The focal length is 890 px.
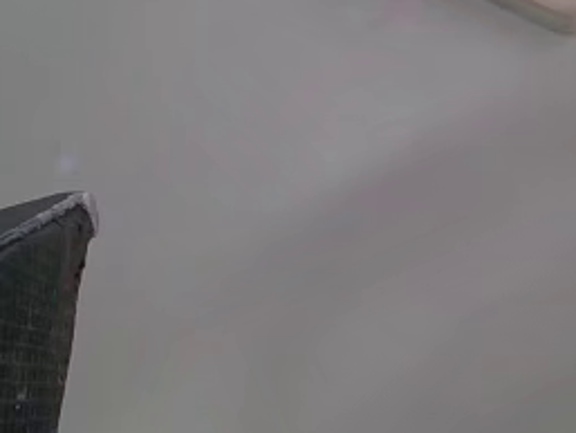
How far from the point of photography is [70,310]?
0.317 feet

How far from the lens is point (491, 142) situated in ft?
0.60

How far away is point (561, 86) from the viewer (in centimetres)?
18.4

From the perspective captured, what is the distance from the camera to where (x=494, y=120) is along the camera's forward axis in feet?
0.61

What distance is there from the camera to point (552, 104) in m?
0.18

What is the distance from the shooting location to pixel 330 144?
0.20 m

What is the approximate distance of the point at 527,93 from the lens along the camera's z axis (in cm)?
18.6

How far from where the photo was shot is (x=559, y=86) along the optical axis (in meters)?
0.18

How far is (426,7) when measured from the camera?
0.668 feet
